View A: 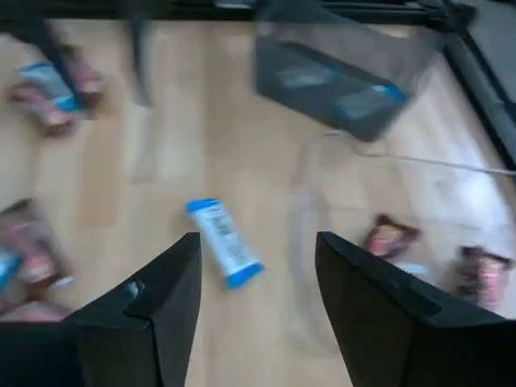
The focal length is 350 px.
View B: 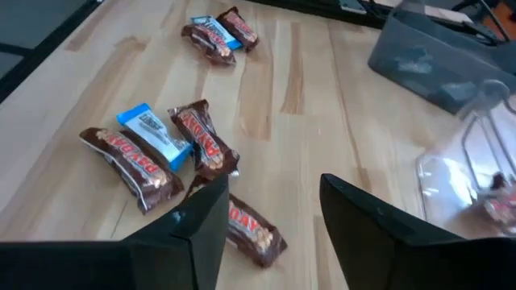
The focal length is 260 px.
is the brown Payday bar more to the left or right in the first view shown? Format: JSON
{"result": "right"}
